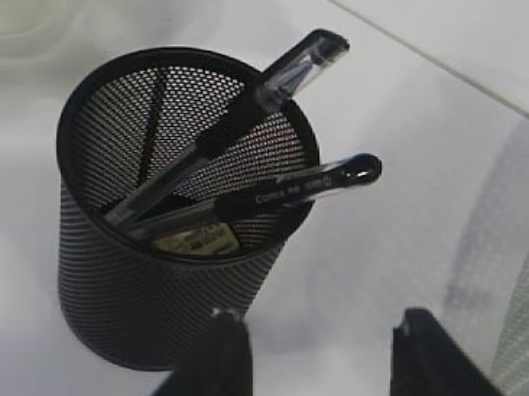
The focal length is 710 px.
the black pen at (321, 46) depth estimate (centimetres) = 22.7
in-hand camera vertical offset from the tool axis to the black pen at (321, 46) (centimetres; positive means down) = -1.9
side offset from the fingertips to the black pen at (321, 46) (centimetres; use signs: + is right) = +0.3
